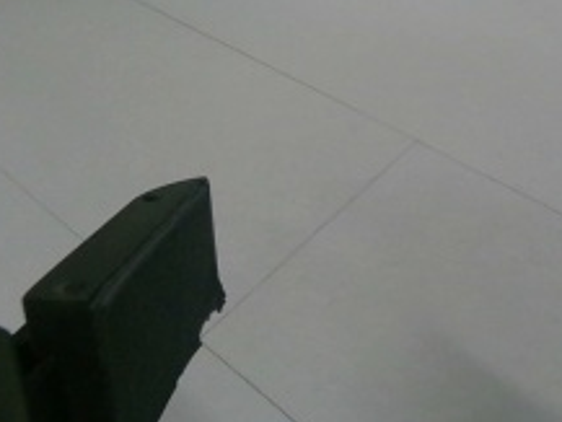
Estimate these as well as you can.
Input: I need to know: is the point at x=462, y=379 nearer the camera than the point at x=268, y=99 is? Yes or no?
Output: yes
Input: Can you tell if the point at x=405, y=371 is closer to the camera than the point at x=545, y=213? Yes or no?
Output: yes
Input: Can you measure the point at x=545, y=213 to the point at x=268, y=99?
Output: Around 4.2in.
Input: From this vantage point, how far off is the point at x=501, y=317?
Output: That's 5.5in.
